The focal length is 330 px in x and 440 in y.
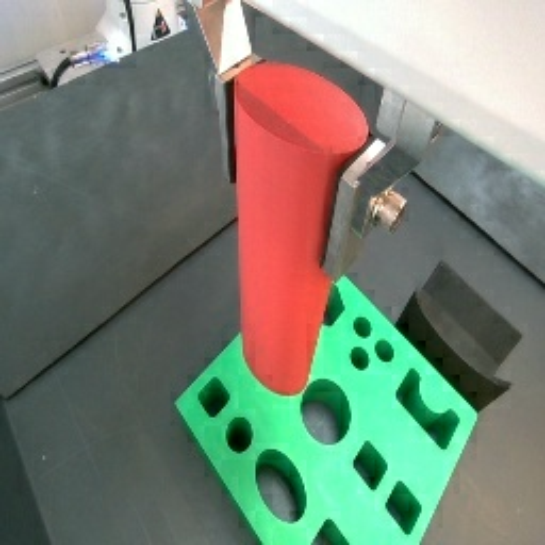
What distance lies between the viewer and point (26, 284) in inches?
14.55

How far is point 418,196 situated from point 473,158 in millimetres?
154

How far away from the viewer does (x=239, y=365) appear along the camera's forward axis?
360 mm

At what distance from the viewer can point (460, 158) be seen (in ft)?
2.03

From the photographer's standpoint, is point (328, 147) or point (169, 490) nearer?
point (328, 147)

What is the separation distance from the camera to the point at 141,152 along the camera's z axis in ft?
1.40

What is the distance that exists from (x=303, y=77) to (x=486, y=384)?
13.69 inches

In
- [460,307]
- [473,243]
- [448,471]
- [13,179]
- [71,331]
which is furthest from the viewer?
[473,243]

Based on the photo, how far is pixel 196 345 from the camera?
420mm

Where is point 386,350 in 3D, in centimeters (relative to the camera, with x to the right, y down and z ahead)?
(14.1, 6.6, 39.1)

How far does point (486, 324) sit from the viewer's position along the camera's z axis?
17.17 inches

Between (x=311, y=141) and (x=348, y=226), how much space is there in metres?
0.03

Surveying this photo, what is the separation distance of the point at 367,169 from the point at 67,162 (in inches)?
15.11

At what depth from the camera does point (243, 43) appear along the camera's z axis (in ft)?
0.46

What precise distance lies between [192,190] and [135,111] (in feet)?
0.34

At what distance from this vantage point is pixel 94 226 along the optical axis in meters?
0.41

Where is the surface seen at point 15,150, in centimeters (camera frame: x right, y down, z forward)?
(-26.8, -10.0, 35.3)

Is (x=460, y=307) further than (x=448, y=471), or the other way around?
(x=460, y=307)

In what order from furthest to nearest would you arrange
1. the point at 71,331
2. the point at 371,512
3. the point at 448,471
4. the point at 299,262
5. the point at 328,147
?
the point at 71,331 → the point at 448,471 → the point at 371,512 → the point at 299,262 → the point at 328,147

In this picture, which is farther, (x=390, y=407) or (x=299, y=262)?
(x=390, y=407)

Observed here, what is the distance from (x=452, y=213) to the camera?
0.56m

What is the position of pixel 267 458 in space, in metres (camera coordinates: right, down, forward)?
(0.001, 0.143, 0.344)

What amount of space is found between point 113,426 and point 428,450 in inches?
13.23
